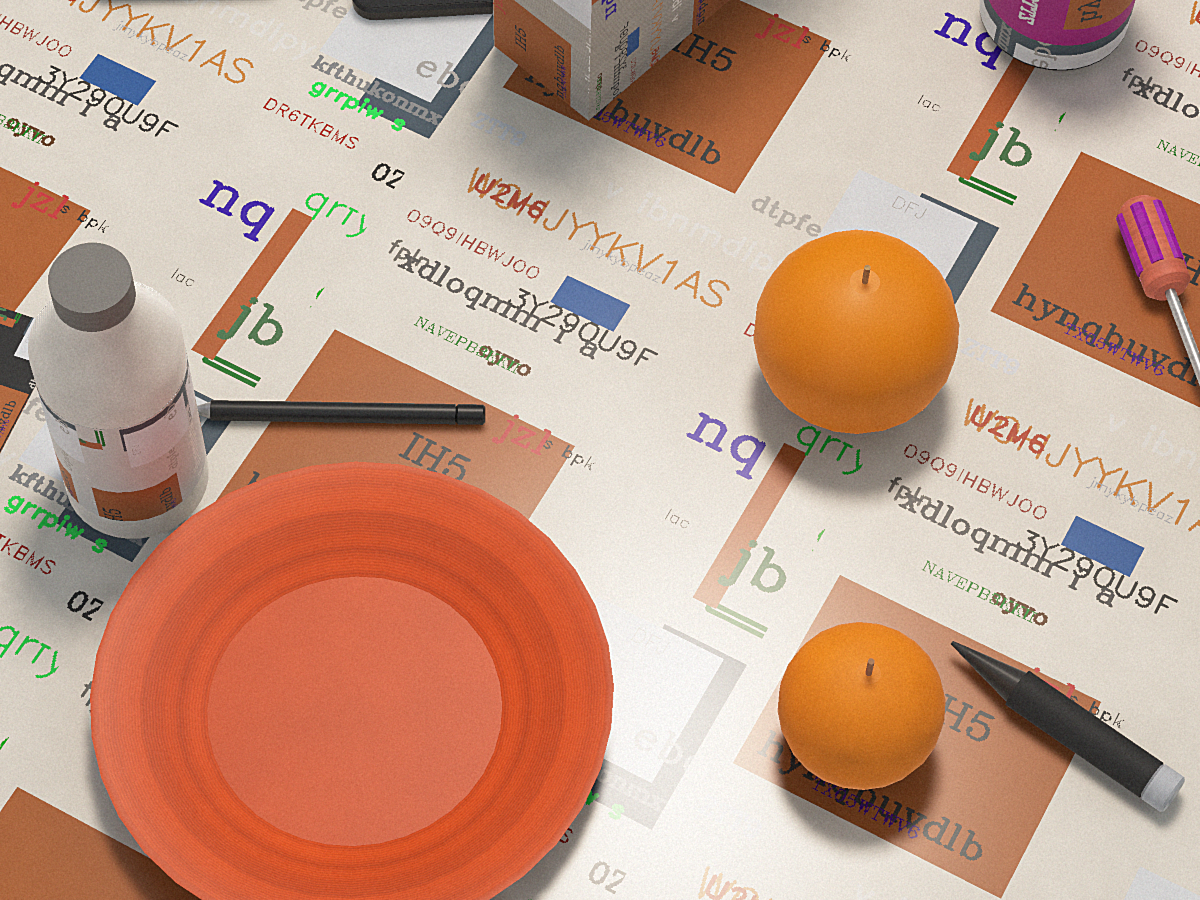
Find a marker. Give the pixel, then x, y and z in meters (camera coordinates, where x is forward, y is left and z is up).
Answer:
[1079, 730], at (1.156, -0.182, -0.107)

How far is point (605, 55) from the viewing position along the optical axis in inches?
50.35

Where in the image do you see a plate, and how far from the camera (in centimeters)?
(352, 691), 117.1 centimeters

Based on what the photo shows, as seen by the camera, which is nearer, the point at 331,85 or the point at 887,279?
the point at 887,279

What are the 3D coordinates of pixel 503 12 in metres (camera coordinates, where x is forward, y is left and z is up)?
(1.299, 0.041, 0.187)

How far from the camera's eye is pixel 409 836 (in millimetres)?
1142

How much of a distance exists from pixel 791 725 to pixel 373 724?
162 mm

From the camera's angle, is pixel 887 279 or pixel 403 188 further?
pixel 403 188

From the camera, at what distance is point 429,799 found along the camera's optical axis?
1.150 metres

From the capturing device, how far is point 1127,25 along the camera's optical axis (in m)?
1.325

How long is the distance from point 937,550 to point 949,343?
83 millimetres

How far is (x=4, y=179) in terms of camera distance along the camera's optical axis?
1.289 m

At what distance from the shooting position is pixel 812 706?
112.2 cm

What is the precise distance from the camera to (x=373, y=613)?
1188 millimetres

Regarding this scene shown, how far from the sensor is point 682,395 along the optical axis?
4.078 ft

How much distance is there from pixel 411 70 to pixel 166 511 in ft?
0.798

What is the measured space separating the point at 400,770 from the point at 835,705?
169 millimetres

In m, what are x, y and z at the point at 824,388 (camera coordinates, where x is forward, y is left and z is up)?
(1.185, -0.088, 0.024)
